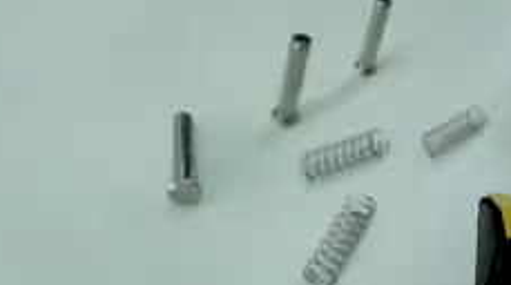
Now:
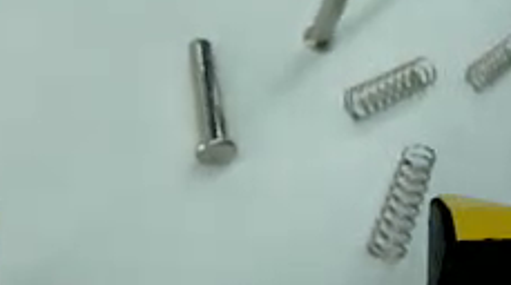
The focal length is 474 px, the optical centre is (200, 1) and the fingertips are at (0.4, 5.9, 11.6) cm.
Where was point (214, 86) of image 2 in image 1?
[190, 149]
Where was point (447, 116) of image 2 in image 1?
[398, 177]
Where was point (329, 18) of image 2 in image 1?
[291, 97]
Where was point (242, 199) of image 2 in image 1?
[203, 237]
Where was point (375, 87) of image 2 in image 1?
[331, 153]
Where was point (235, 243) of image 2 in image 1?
[193, 267]
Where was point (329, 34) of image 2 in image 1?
[293, 111]
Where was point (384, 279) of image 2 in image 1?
out of view
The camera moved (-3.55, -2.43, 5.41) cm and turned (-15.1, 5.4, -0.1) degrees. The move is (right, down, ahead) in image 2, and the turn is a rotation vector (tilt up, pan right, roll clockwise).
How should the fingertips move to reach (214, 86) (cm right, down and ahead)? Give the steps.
Match in image 1: (190, 149)
Lens distortion: small
With the camera's turn undone = (190, 149) rotated by (15.1, -5.4, 0.1) degrees = (146, 20)
Parallax in x = 146 - 214 = -68 px
Pixels from centre = 146 - 200 = -54 px
Depth = (focal length * move right - pixels from centre * move ahead) / parallax = (474 * (-3.55) - (-54) * 5.41) / (-68) = (-1682.7 - (-292.14)) / (-68) = -1390.56 / (-68) = 20.4 cm
Right of the camera = (x - centre x) * depth / focal length = (214 - 200) * 20.4 / 474 = 0.6 cm
Down from the camera = (y - centre y) * depth / focal length = (86 - 1) * 20.4 / 474 = 3.7 cm
Offset = (right, down, depth) - fingertips = (0.6, 3.7, 20.4) - (0.4, 5.9, 11.6) = (0.2, -2.2, 8.8) cm
Would the fingertips close on that exact spot? no
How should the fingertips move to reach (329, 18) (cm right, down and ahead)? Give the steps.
Match in image 1: (291, 97)
Lens distortion: small
With the camera's turn undone = (291, 97) rotated by (15.1, -5.4, 0.1) degrees = (244, -30)
Parallax in x = 244 - 329 = -85 px
Pixels from centre = 244 - 200 = 44 px
Depth = (focal length * move right - pixels from centre * move ahead) / parallax = (474 * (-3.55) - 44 * 5.41) / (-85) = (-1682.7 - 238.04) / (-85) = -1920.74 / (-85) = 22.6 cm
Right of the camera ~ 6.3 cm
Down from the camera ~ 0.9 cm
Offset = (right, down, depth) - fingertips = (6.3, 0.9, 22.6) - (0.4, 5.9, 11.6) = (5.9, -5.0, 11.0) cm
Would the fingertips close on that exact spot? no
